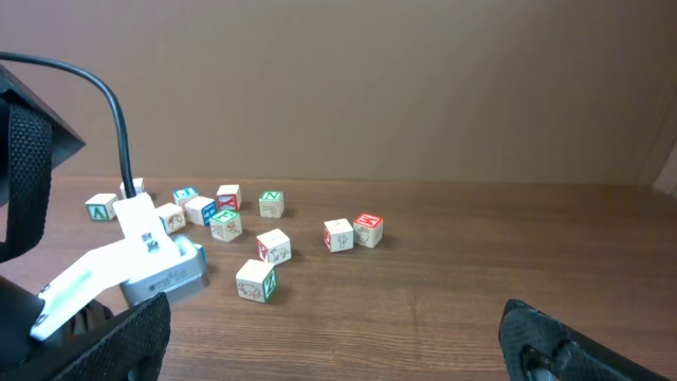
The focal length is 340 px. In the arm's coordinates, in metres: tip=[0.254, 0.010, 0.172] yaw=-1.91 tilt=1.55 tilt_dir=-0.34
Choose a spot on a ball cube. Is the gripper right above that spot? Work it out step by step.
Ball cube: pixel (367, 225)
Going straight down, the gripper lands: below the picture
Gap right in the picture: about 0.039 m
Gap up in the picture: about 0.301 m
Picture right, in the arm's axes = (cos(yaw), sin(yaw)) = (cos(-1.91), sin(-1.91)) = (-0.333, -0.943)
Picture up, in the arm's axes = (-sin(yaw), cos(yaw)) = (0.943, -0.333)
Move = gap right * picture right + gap up * picture up = 0.039 * (-0.333, -0.943) + 0.301 * (0.943, -0.333) = (0.271, -0.137) m
Target = tip + move = (0.254, 0.010) + (0.271, -0.137) = (0.525, -0.127) m
Distance to move = sqrt(0.271^2 + (-0.137)^2) = 0.304 m
Lined up (within 0.02 m)? 0.304 >= 0.02, so no
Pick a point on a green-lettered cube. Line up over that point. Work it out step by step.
Green-lettered cube: pixel (224, 221)
Going straight down, the gripper lands: below the picture
Gap right in the picture: about -0.144 m
Gap up in the picture: about 0.309 m
Picture right, in the arm's axes = (cos(yaw), sin(yaw)) = (cos(-1.91), sin(-1.91)) = (-0.333, -0.943)
Picture up, in the arm's axes = (-sin(yaw), cos(yaw)) = (0.943, -0.333)
Move = gap right * picture right + gap up * picture up = -0.144 * (-0.333, -0.943) + 0.309 * (0.943, -0.333) = (0.339, 0.033) m
Target = tip + move = (0.254, 0.010) + (0.339, 0.033) = (0.593, 0.043) m
Distance to move = sqrt(0.339^2 + 0.033^2) = 0.341 m
Already lined up (within 0.02 m)? 0.341 >= 0.02, so no
